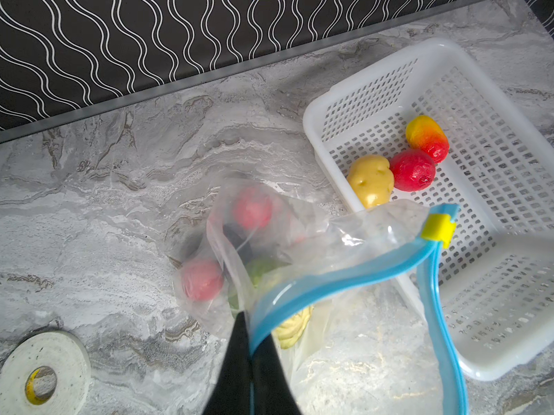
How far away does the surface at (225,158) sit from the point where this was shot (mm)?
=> 392
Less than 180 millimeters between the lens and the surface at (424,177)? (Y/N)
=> N
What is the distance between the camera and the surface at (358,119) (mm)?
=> 401
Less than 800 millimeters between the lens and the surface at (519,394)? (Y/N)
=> Y
